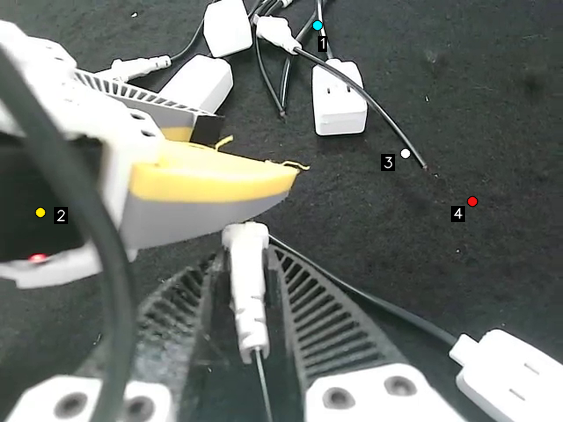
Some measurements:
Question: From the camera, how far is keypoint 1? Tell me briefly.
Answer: About 11.7 inches.

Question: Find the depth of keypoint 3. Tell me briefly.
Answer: It's 9.1 inches away.

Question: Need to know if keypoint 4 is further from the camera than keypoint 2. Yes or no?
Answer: yes

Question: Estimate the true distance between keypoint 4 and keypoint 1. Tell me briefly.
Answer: It comes to 6.8 inches.

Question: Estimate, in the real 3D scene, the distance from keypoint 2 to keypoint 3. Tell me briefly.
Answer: I get 7.5 inches.

